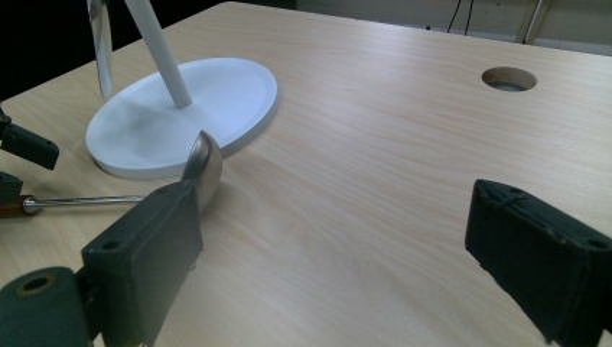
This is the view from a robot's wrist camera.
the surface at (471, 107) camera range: 0.286 metres
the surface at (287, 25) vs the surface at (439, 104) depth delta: 0.191 metres
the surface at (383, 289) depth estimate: 0.179 metres
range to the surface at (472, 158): 0.241 metres
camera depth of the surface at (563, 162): 0.227 metres
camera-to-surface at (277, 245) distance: 0.209 metres
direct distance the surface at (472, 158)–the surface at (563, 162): 0.061 metres
